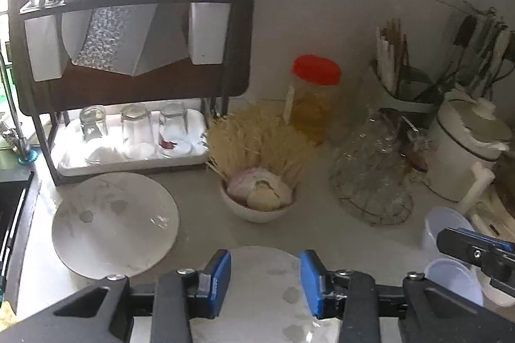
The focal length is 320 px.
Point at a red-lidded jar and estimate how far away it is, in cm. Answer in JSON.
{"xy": [314, 95], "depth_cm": 56.7}
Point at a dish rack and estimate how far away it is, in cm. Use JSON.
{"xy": [132, 1], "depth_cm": 31.0}
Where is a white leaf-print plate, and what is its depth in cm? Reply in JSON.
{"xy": [263, 282], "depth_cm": 40.0}
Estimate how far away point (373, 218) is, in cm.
53.2
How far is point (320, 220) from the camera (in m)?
0.512
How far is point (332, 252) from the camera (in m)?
0.470
